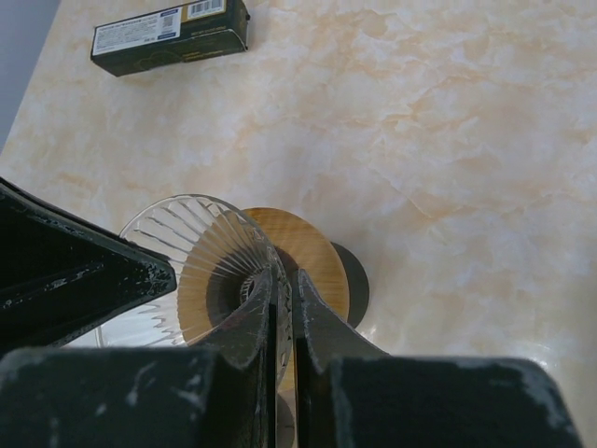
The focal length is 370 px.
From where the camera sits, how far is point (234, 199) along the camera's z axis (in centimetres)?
37.7

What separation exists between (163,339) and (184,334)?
0.01 metres

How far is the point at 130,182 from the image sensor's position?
0.42 metres

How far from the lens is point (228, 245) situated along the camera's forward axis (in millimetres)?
202

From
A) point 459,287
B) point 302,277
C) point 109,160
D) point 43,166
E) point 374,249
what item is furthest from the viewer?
point 43,166

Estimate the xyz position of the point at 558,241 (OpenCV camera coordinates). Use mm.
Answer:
(203, 11, 282)

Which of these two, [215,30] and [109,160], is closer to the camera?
[215,30]

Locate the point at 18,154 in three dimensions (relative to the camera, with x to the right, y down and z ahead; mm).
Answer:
(-384, -99, 496)

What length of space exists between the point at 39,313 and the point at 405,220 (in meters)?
0.27

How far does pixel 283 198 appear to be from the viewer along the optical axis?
0.36 metres

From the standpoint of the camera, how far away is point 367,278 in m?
0.32

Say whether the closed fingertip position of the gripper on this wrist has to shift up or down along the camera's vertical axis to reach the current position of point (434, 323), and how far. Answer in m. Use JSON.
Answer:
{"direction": "down", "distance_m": 0.059}

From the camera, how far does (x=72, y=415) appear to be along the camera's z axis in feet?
0.10

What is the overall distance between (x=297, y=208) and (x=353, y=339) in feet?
0.91

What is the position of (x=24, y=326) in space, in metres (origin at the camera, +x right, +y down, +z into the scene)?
(-0.100, 0.036, 0.132)

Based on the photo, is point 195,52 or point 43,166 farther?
point 43,166

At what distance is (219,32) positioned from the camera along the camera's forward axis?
0.37 meters

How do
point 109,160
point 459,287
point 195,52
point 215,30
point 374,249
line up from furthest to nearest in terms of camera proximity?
1. point 109,160
2. point 195,52
3. point 215,30
4. point 374,249
5. point 459,287

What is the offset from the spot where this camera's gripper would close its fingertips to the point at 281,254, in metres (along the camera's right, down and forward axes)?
(-0.005, -0.006, 0.047)

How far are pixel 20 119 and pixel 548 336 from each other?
0.67 m

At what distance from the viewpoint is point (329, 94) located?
0.36 m

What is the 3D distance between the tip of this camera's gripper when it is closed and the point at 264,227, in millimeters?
58

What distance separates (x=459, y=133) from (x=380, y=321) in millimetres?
177

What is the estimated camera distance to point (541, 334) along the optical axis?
27.5 centimetres

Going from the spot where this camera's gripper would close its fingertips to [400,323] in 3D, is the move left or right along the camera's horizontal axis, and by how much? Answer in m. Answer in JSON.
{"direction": "right", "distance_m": 0.090}

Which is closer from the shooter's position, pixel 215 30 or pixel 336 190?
pixel 336 190

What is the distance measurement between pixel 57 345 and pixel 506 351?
0.30 m
